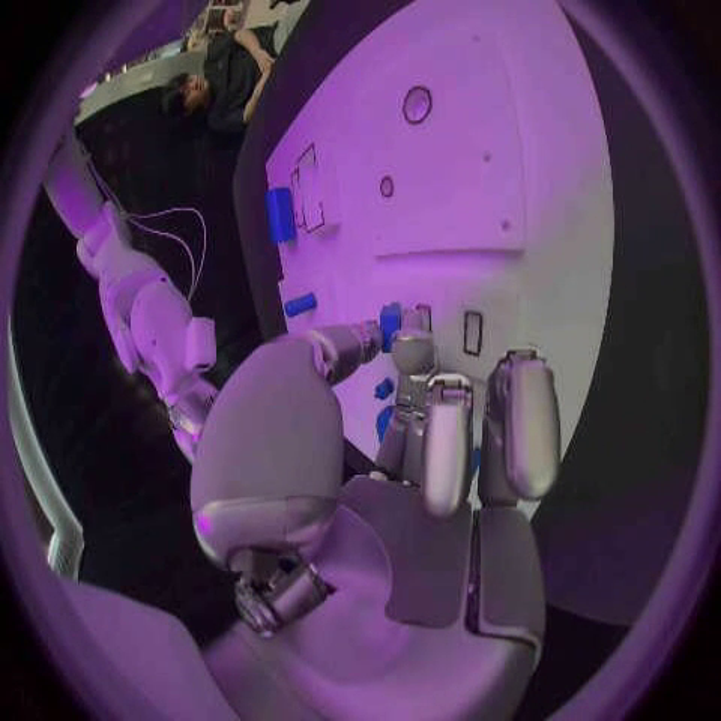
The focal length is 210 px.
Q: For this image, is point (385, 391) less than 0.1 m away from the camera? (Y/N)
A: N
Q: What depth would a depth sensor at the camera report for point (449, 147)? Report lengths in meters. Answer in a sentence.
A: I'd say 0.090 m.
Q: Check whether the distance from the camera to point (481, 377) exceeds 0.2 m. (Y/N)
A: N
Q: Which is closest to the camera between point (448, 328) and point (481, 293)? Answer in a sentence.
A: That's point (481, 293).
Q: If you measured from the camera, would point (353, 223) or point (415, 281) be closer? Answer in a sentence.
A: Point (415, 281) sits closer.
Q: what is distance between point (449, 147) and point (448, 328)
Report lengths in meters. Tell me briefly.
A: Best guess: 0.094 m.
